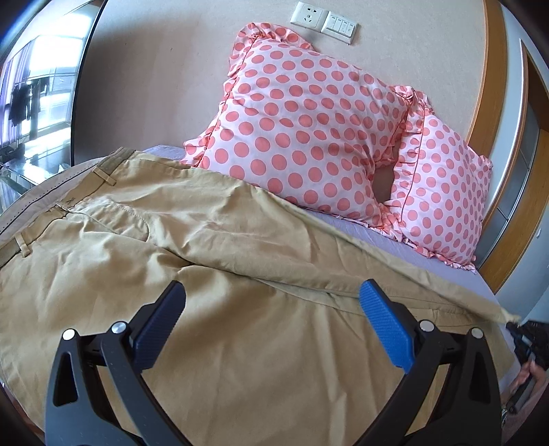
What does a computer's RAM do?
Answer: Temporarily holds data and programs in use.
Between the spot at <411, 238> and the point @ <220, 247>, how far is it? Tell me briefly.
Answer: Around 44.8 centimetres, point to point.
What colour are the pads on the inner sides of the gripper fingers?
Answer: The pads are blue.
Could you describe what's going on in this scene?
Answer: A large tan piece of fabric is spread over a bed, with polka-dot ruffled pillows resting behind it against a plain wall. Dark gripper fingers with blue inner pads reach in from the bottom, and part of a hand is visible at the right edge. There is a bright window on the left and a wood-trimmed panel on the right.
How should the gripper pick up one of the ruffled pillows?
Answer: Pinch a good fold of the cushion gently and lift slowly, so the ruffled edge isn't torn.
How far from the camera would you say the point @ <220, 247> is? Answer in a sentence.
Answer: The point @ <220, 247> sits about 20.2 centimetres away.
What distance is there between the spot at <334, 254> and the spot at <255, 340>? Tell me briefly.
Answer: About 18.4 centimetres apart.
